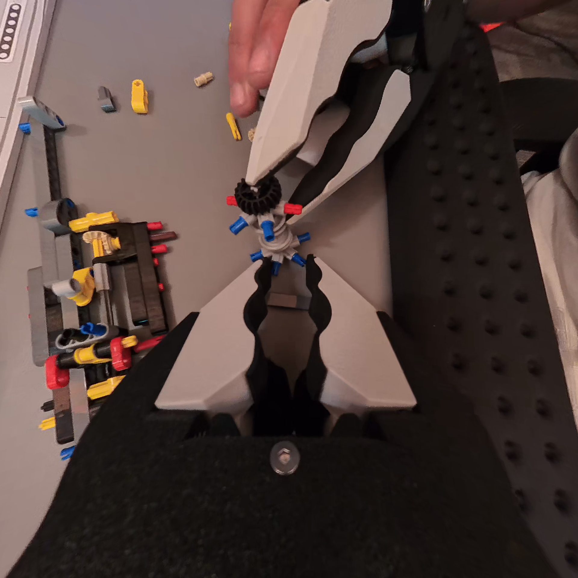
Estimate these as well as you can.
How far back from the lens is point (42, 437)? 12.1 cm
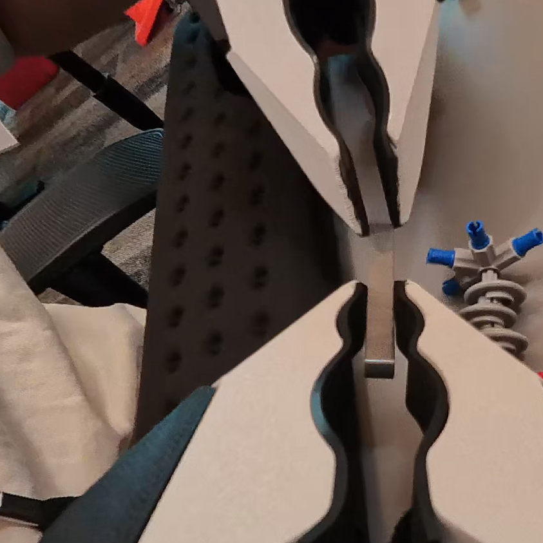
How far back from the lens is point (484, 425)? 7.8 cm
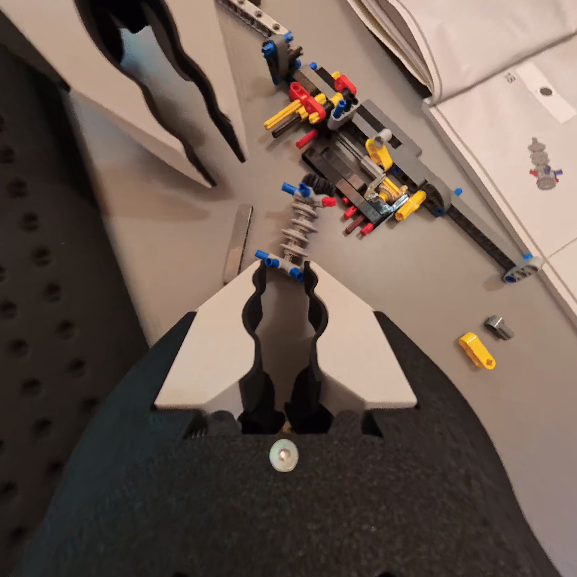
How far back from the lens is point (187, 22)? 10.0 cm
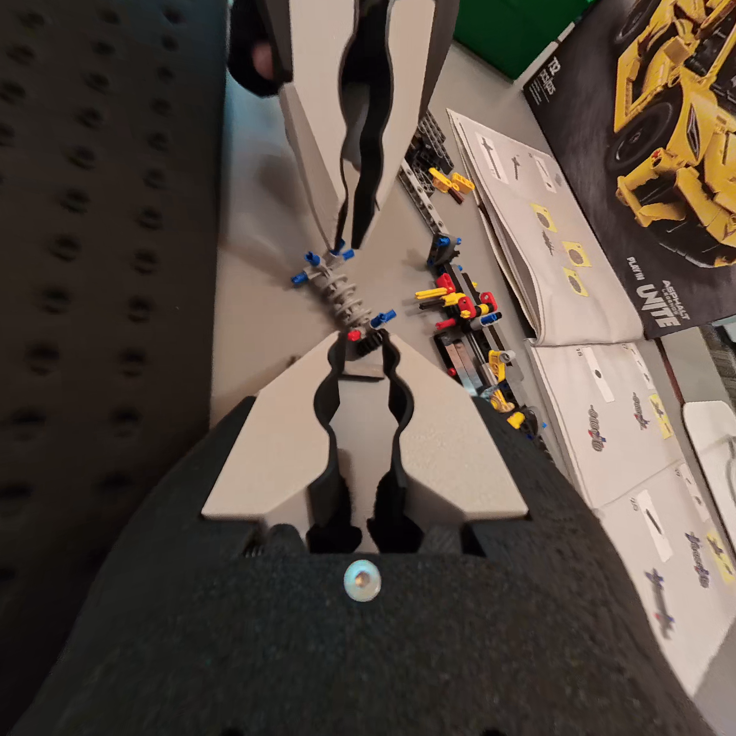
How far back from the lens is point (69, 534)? 9.3 cm
